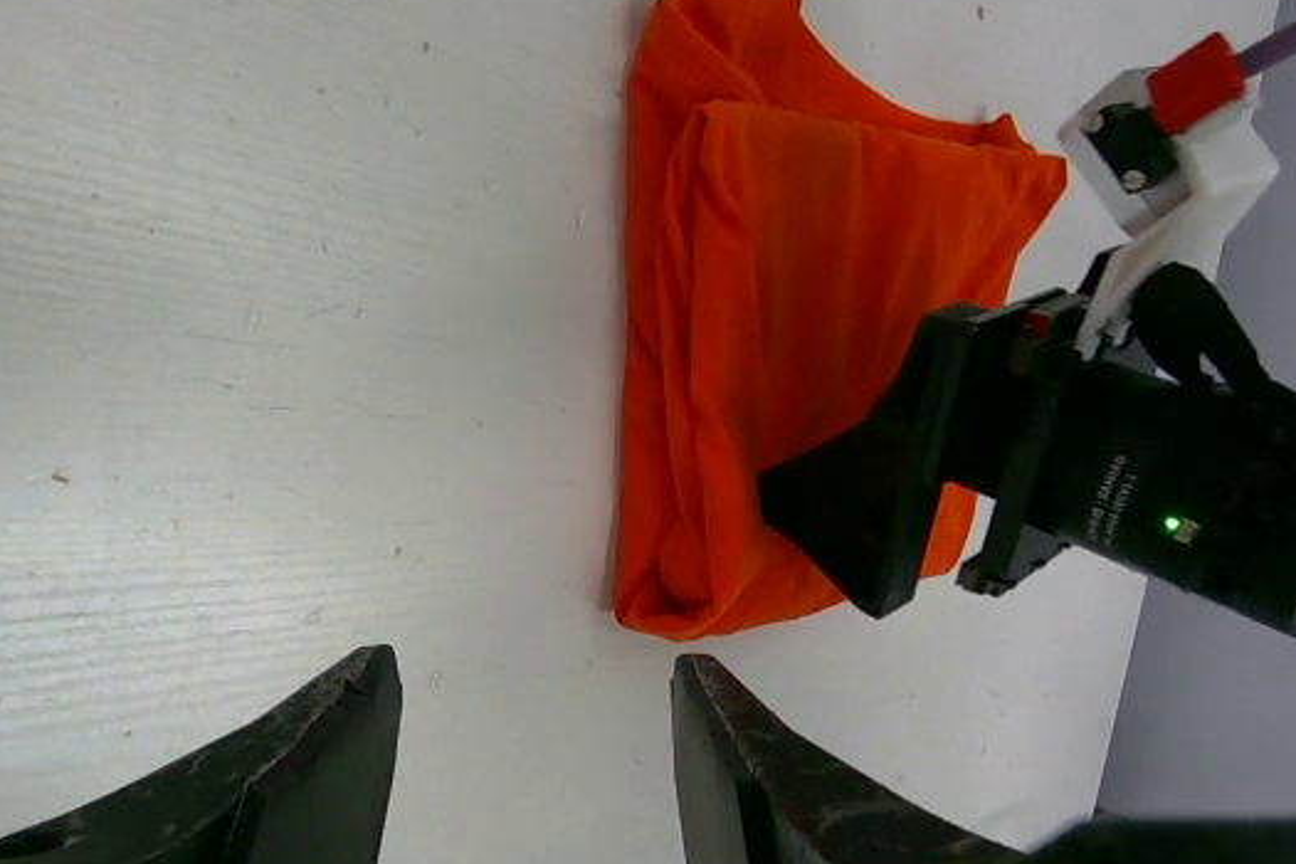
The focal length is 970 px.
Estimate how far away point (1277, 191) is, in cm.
70.2
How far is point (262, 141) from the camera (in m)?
0.24
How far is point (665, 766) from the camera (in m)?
0.40
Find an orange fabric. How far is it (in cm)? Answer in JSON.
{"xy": [808, 216], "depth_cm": 33.3}
